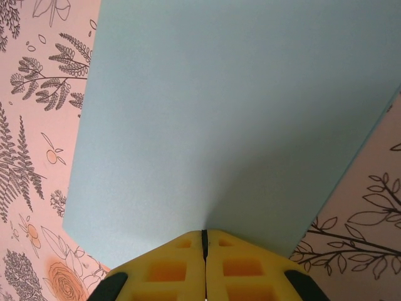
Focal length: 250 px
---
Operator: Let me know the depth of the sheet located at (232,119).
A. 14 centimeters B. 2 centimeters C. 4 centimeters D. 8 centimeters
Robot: D.
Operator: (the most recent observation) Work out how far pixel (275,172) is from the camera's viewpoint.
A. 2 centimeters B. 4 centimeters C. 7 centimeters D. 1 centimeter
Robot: C.
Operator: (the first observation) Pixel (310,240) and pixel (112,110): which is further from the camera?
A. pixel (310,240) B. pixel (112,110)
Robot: B.
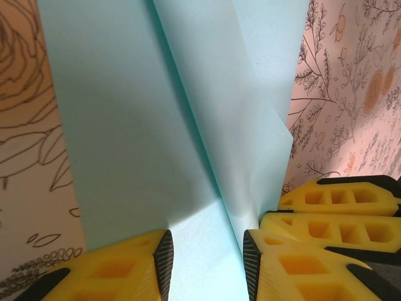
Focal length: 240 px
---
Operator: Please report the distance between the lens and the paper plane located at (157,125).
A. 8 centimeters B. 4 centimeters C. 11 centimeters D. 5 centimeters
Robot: A.
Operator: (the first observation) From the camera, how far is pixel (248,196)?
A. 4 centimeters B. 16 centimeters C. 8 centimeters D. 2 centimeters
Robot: C.
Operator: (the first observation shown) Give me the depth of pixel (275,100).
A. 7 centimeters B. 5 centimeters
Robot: A.
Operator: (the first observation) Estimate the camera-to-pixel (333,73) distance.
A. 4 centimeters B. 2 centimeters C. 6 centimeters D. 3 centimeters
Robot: C.
